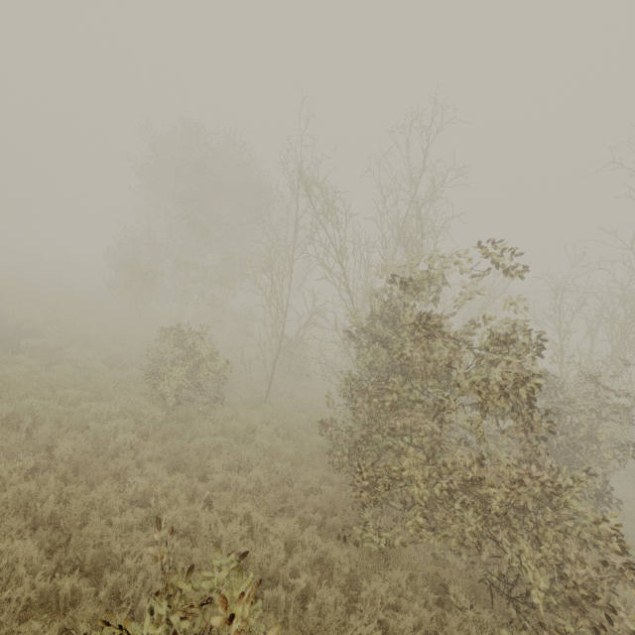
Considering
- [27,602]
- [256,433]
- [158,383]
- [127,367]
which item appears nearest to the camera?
[27,602]

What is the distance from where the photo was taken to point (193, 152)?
70.7 feet

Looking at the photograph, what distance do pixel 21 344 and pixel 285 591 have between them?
557 inches

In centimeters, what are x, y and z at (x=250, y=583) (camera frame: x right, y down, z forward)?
(-48, 191, 228)

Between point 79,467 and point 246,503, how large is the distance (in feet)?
11.2

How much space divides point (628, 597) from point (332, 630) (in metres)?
7.50

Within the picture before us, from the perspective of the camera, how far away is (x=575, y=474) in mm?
5742

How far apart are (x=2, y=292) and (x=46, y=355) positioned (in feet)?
46.5

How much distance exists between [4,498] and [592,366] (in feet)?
55.4

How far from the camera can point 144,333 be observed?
18.9 metres

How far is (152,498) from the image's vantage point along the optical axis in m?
6.12

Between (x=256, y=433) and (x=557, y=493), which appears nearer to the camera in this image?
(x=557, y=493)

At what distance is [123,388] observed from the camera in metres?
11.1

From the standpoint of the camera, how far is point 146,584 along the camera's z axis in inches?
179

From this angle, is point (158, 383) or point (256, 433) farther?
point (158, 383)

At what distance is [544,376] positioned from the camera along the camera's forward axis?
30.5 feet

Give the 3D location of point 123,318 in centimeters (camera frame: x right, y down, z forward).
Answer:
(-1294, 10, 2119)

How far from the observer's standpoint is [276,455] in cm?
898

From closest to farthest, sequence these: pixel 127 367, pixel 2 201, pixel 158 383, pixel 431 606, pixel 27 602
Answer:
pixel 27 602
pixel 431 606
pixel 158 383
pixel 127 367
pixel 2 201

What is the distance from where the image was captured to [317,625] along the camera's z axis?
4.63 m

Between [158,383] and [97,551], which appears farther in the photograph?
[158,383]

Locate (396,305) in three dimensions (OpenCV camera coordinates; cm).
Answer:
(192, -30, 773)

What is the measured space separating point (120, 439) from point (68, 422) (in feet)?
5.51
